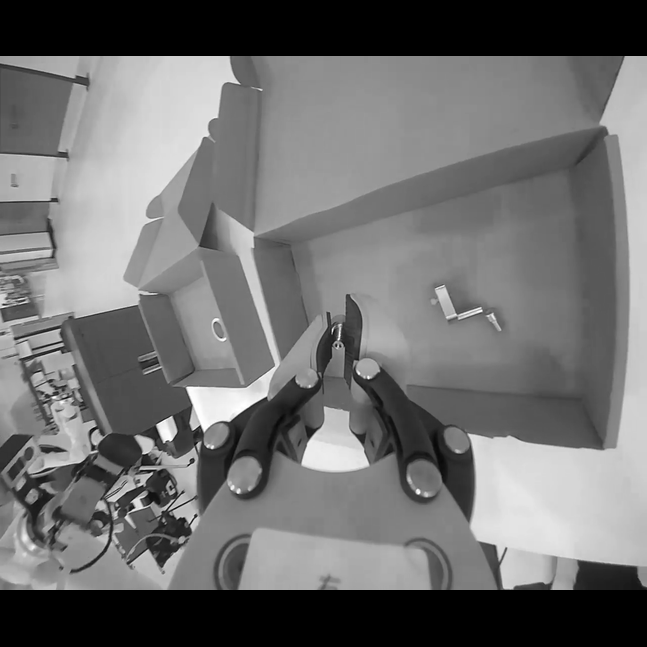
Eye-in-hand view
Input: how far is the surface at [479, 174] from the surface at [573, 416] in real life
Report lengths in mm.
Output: 215
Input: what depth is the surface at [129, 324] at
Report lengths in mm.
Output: 1212
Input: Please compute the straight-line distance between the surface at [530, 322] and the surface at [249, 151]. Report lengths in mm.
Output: 352
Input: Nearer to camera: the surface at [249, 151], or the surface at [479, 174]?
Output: surface at [479, 174]
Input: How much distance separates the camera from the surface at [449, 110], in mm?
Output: 167
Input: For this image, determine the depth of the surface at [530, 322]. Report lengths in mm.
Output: 218
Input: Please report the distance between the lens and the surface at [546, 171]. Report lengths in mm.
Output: 185
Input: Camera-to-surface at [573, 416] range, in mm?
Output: 196
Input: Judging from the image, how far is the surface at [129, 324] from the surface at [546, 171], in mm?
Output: 1630
